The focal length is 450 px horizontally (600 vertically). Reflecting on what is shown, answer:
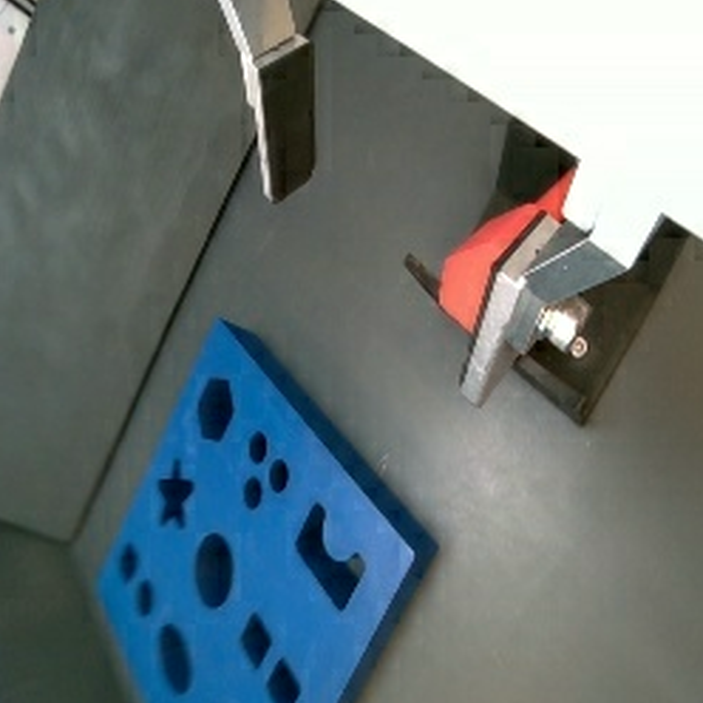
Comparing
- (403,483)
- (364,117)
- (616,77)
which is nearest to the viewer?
(616,77)

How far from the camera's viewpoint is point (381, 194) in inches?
15.25

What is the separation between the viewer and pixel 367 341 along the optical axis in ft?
1.222

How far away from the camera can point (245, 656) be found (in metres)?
0.323

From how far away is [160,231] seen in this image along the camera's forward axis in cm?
46.3

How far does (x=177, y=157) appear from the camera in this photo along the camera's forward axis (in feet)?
1.478

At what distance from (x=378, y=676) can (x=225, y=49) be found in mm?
445

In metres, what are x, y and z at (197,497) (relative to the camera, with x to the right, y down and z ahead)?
(-0.130, 0.092, 0.370)

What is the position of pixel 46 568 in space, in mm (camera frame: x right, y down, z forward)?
(-339, 181, 484)

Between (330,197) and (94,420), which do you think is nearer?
(330,197)

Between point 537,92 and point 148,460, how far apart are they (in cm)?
49.1

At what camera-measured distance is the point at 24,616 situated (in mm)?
440

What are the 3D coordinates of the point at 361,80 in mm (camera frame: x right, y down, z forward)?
(9, -191, 417)

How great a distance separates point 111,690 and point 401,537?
350 millimetres

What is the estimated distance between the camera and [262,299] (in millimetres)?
434

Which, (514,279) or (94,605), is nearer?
(514,279)

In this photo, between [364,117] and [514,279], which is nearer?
[514,279]

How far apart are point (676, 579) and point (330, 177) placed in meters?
0.343

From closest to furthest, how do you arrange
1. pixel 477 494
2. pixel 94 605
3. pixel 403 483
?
1. pixel 477 494
2. pixel 403 483
3. pixel 94 605

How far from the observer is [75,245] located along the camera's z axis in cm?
44.8

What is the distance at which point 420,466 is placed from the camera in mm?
334

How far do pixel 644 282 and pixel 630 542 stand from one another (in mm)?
120

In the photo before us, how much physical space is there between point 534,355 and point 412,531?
0.122m
